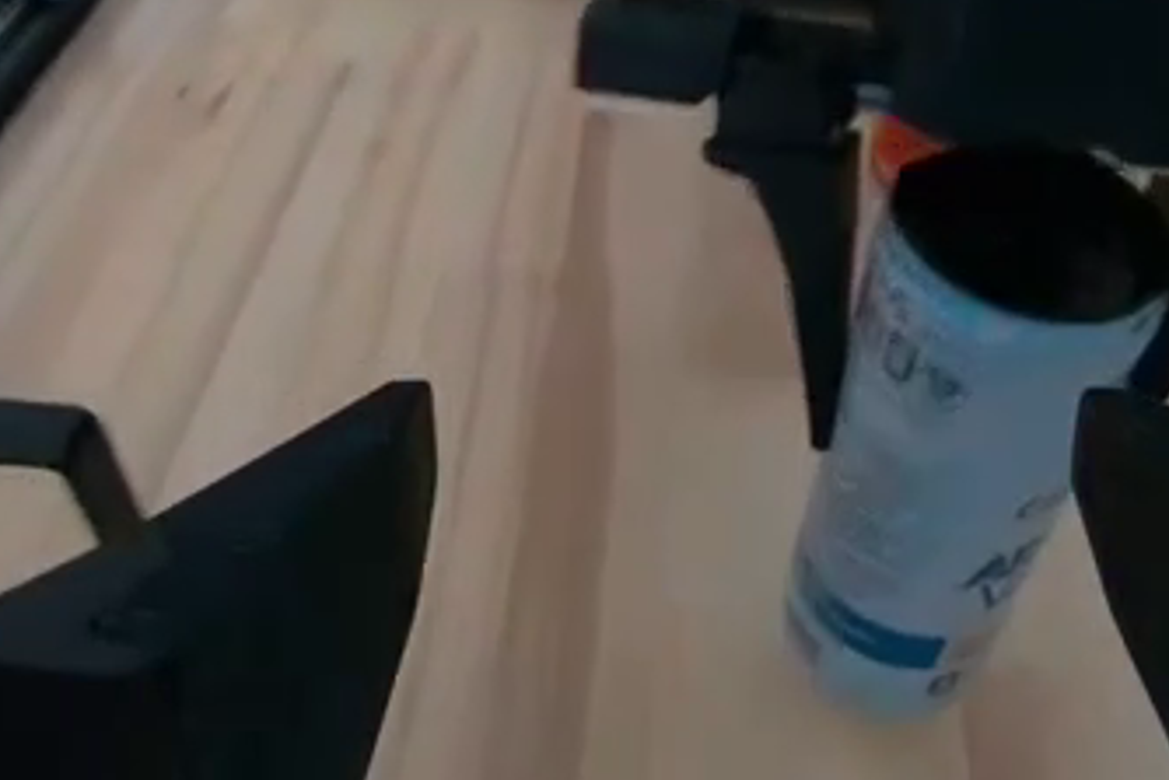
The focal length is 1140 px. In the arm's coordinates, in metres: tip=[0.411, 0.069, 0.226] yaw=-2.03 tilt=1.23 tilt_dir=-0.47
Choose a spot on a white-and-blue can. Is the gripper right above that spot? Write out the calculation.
White-and-blue can: at (978, 470)
Spot straight below the gripper: below the image
Error right in the image: about 0.054 m
Error up in the image: about 0.078 m
Image right, in the arm's axes = (cos(yaw), sin(yaw)) = (cos(-2.03), sin(-2.03)) = (-0.443, -0.896)
Image up, in the arm's axes = (-sin(yaw), cos(yaw)) = (0.896, -0.443)
Move = error right * image right + error up * image up = 0.054 * (-0.443, -0.896) + 0.078 * (0.896, -0.443) = (0.046, -0.083) m
Goal = tip + move = (0.411, 0.069) + (0.046, -0.083) = (0.457, -0.014) m
Distance to move = sqrt(0.046^2 + (-0.083)^2) = 0.095 m
Lined up (within 0.02 m)? 0.095 >= 0.02, so no
